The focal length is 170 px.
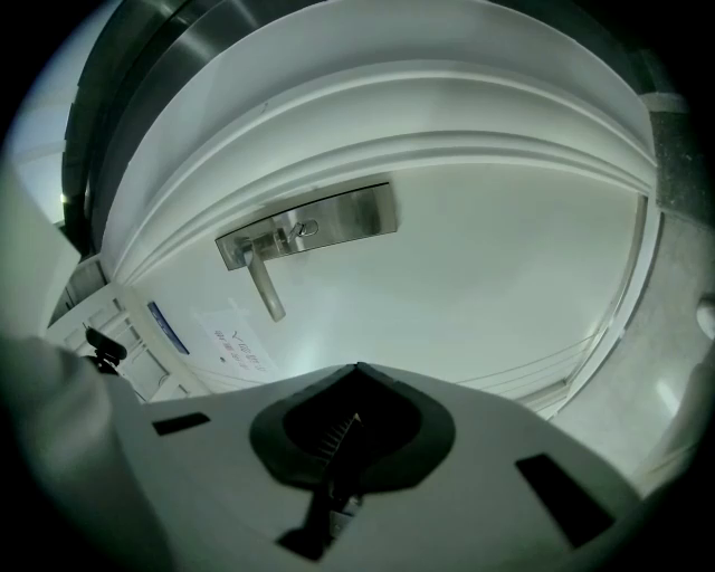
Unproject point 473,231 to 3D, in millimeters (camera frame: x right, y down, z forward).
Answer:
(168, -77, 213)

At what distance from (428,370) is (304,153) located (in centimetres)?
48.2

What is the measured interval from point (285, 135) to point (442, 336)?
0.410 m

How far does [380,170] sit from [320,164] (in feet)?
0.236

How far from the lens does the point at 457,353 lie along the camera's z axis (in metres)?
0.336

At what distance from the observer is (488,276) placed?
24.3 centimetres

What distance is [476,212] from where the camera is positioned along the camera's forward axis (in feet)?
0.655

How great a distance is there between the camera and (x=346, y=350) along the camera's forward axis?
36.8 cm

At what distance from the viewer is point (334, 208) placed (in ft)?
0.708

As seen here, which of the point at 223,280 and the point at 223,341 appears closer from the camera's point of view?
the point at 223,280

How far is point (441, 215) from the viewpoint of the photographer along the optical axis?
210 mm

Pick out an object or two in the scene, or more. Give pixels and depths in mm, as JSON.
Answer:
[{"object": "plate", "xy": [335, 216], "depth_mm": 221}]

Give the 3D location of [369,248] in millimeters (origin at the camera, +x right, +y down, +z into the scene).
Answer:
(17, -53, 247)

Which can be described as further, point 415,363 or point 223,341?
point 223,341

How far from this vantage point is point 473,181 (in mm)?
180

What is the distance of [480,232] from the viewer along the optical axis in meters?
0.212

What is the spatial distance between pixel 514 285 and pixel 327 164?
0.355 metres

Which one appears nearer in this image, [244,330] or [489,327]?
[489,327]
